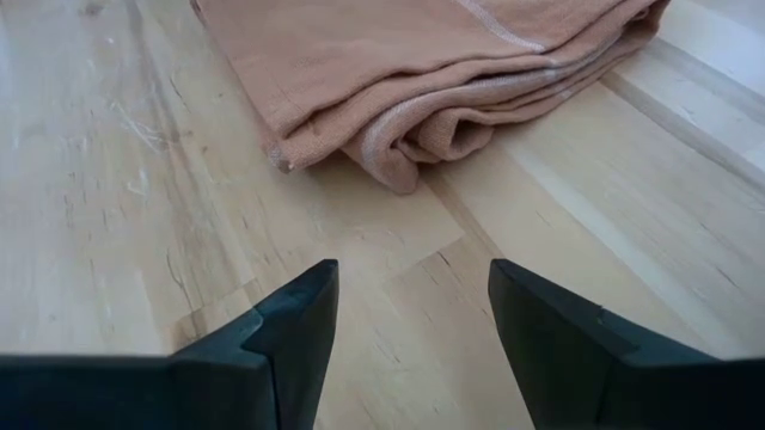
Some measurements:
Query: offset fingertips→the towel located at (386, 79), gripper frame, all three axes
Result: The move is 0 inches to the left, 2 inches up and 4 inches forward.
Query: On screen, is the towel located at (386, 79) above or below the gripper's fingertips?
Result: The towel located at (386, 79) appears above the gripper's fingertips in the picture.
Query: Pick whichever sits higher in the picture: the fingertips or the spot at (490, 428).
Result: The fingertips are higher in the picture.
